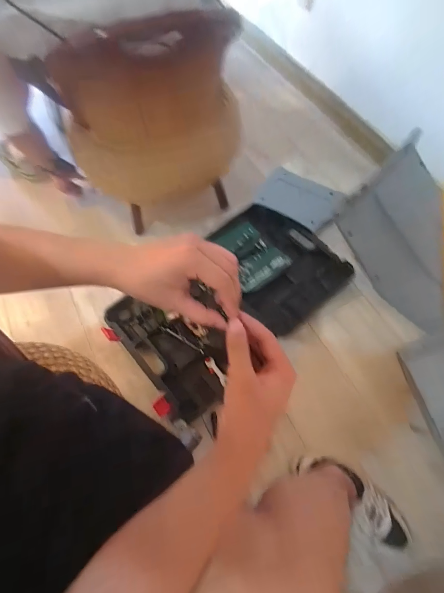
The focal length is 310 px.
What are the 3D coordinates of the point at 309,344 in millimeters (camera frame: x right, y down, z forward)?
(246, 138, 865)

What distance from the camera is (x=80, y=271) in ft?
1.05

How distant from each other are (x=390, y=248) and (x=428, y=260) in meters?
0.10

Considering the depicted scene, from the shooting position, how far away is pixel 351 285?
0.93 meters

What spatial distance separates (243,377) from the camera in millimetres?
295

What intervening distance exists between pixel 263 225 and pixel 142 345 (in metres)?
0.54

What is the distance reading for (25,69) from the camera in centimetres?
66.4

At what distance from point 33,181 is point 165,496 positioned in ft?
4.18

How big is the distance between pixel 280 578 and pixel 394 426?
0.65 metres

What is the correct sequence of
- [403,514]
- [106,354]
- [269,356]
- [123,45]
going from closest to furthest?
[269,356], [123,45], [403,514], [106,354]

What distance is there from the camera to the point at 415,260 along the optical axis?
0.88 m

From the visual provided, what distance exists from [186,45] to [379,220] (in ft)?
2.09

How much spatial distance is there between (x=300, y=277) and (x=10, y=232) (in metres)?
0.79

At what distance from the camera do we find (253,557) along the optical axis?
308 mm

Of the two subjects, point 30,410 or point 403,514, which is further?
point 403,514

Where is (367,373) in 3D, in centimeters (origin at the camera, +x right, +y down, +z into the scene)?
(39.0, 21.1, 82.7)

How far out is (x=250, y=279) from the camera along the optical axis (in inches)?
37.11

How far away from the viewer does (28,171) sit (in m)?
1.13

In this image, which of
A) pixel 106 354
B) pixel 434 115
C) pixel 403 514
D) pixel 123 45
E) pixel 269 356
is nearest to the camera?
pixel 269 356

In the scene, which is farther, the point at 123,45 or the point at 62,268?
the point at 123,45

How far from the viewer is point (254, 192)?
110.2 centimetres

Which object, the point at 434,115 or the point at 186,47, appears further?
the point at 434,115

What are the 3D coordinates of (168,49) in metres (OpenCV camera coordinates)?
(-0.101, -0.462, 0.609)
